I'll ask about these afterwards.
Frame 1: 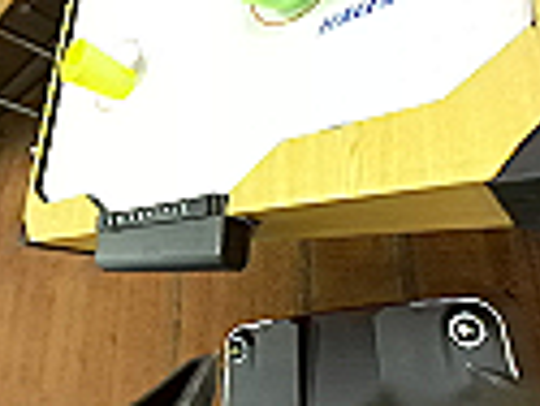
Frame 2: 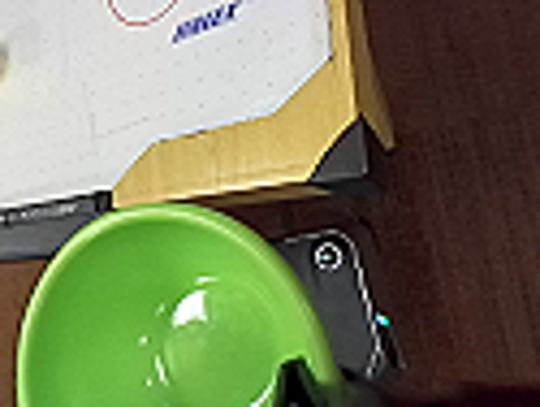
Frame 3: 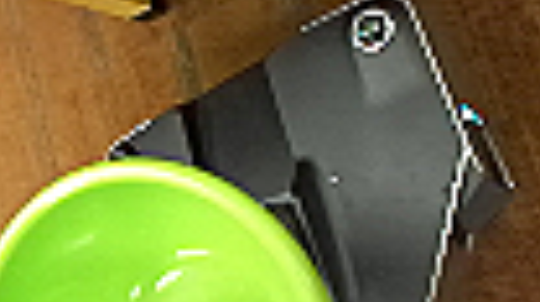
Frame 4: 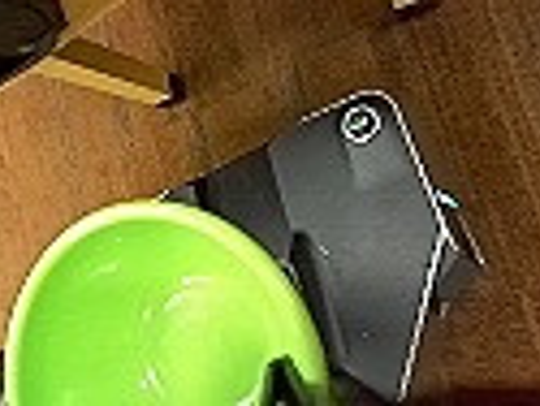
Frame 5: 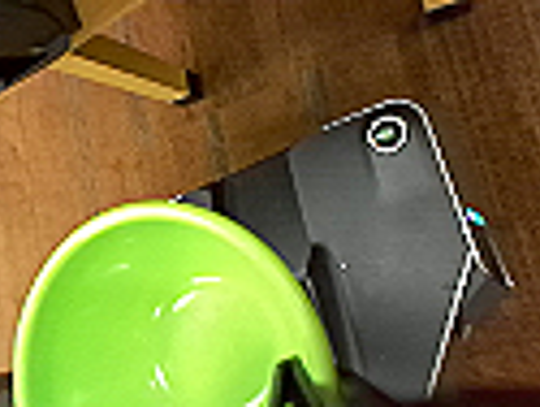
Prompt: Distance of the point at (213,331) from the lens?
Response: about 16.2 centimeters

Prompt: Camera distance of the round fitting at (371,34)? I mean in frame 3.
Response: about 63.2 centimeters

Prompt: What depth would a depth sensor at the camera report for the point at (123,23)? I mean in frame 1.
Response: about 65.2 centimeters

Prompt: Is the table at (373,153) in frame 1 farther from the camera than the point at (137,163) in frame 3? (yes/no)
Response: yes

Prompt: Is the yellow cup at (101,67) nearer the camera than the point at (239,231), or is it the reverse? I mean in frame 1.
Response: the point at (239,231)

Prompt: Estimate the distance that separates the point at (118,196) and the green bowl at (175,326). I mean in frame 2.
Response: about 28.5 centimeters

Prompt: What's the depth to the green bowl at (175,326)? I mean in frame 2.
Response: about 18.1 centimeters

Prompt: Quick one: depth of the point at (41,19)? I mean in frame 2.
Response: about 51.7 centimeters

